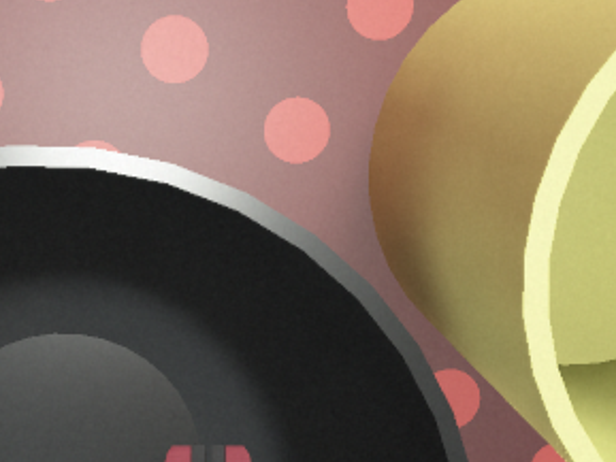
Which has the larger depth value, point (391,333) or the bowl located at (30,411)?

the bowl located at (30,411)

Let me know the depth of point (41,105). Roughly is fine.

234 mm

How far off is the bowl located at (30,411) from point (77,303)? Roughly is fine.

24 mm

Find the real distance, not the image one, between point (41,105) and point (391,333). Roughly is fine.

86 mm

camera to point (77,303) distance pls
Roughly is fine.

236 mm

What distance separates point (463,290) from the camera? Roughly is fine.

180 mm

